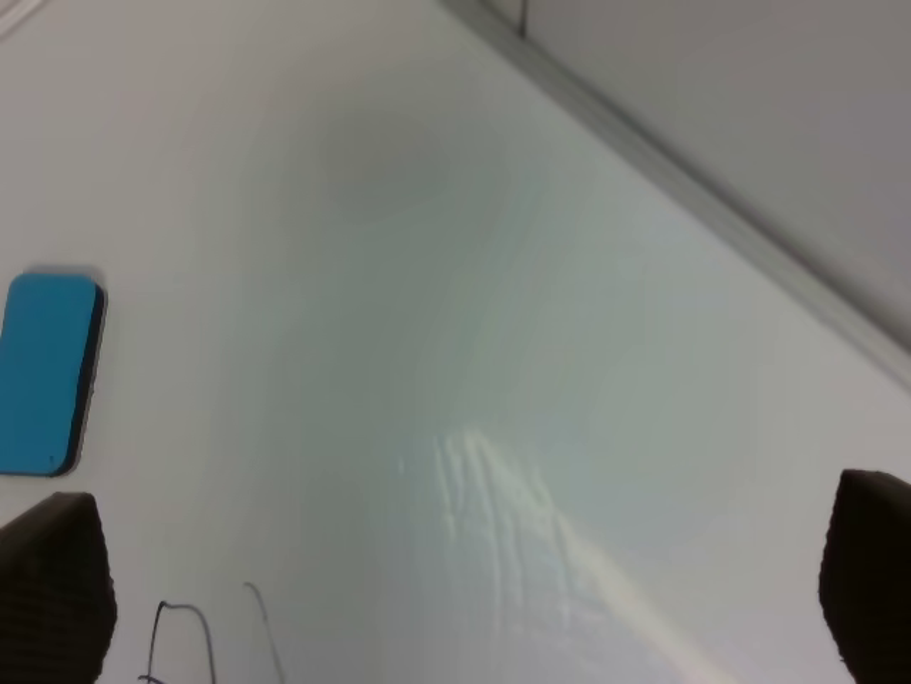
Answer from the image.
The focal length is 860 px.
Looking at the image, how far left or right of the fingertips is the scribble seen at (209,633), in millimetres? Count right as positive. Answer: -118
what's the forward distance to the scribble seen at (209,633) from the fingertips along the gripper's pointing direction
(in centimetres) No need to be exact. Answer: 25
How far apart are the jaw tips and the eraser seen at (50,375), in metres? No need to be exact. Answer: 0.42
